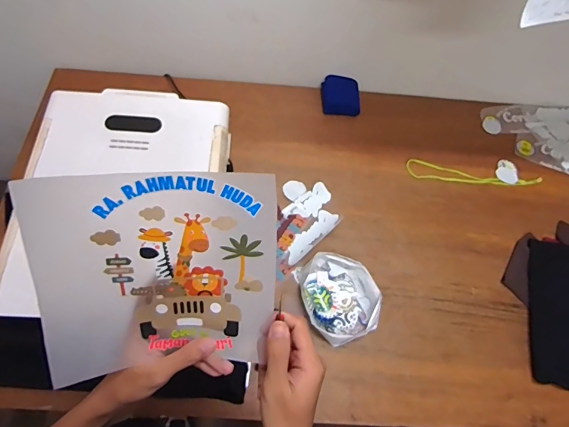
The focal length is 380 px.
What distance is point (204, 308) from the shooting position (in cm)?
36.6

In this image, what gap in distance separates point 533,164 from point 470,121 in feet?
0.697

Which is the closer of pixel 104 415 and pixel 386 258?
pixel 104 415

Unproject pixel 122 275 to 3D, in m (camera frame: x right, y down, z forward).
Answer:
(-0.146, 0.056, 0.332)

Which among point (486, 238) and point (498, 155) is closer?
point (486, 238)

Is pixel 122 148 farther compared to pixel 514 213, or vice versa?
pixel 514 213

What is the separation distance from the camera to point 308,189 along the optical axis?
3.277 ft

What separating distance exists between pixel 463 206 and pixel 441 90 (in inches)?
15.76

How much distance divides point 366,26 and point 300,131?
1.130ft

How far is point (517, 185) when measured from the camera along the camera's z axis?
1.114 metres

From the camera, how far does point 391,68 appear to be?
3.790 feet

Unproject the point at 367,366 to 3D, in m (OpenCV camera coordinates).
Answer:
(0.178, 0.329, 0.834)

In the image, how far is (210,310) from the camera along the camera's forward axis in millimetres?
366

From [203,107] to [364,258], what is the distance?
0.532 meters

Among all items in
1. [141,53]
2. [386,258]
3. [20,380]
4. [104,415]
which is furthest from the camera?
[141,53]

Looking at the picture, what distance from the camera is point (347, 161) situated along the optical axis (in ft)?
3.501

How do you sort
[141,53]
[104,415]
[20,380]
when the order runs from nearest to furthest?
[104,415]
[20,380]
[141,53]

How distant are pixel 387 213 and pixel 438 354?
355 mm

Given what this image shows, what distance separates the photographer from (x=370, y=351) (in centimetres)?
84.6

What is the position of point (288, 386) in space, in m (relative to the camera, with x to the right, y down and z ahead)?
(0.003, 0.156, 0.344)

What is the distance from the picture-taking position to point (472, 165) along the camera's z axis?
3.662 ft

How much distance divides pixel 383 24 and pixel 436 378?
3.000ft

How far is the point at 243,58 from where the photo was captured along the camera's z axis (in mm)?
1118
